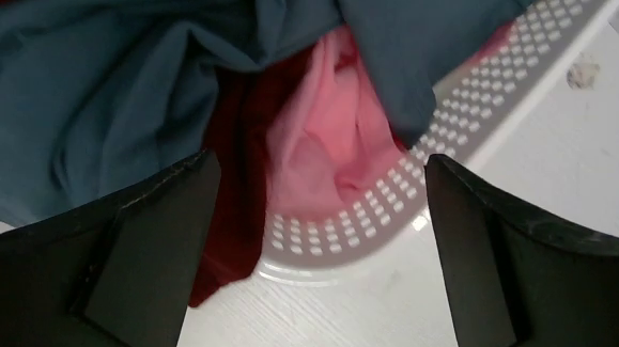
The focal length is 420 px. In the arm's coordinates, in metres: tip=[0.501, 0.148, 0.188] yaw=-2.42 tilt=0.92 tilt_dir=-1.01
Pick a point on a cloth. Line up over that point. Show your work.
Cloth: at (331, 142)
Going straight down, the gripper lands at: (290, 145)
Offset right in the picture: about 0.029 m
Offset up in the picture: about 0.001 m
Picture right, in the arm's axes = (cos(yaw), sin(yaw)) = (cos(-2.42), sin(-2.42)) = (-0.751, -0.661)
Picture up, in the arm's axes = (-sin(yaw), cos(yaw)) = (0.661, -0.751)
Move = offset right * picture right + offset up * picture up = 0.029 * (-0.751, -0.661) + 0.001 * (0.661, -0.751) = (-0.021, -0.020) m
Goal = tip + move = (0.501, 0.148) + (-0.021, -0.020) = (0.480, 0.128) m
Distance to move = sqrt((-0.021)^2 + (-0.020)^2) = 0.029 m
Lined up already (within 0.02 m)? 0.029 >= 0.02, so no
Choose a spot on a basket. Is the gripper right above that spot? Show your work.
Basket: at (485, 99)
Going straight down, the gripper lands at: (290, 145)
Offset right in the picture: about 0.128 m
Offset up in the picture: about 0.029 m
Picture right, in the arm's axes = (cos(yaw), sin(yaw)) = (cos(-2.42), sin(-2.42)) = (-0.751, -0.661)
Picture up, in the arm's axes = (-sin(yaw), cos(yaw)) = (0.661, -0.751)
Move = offset right * picture right + offset up * picture up = 0.128 * (-0.751, -0.661) + 0.029 * (0.661, -0.751) = (-0.077, -0.106) m
Goal = tip + move = (0.501, 0.148) + (-0.077, -0.106) = (0.424, 0.042) m
Distance to move = sqrt((-0.077)^2 + (-0.106)^2) = 0.131 m
Lined up (within 0.02 m)? 0.131 >= 0.02, so no
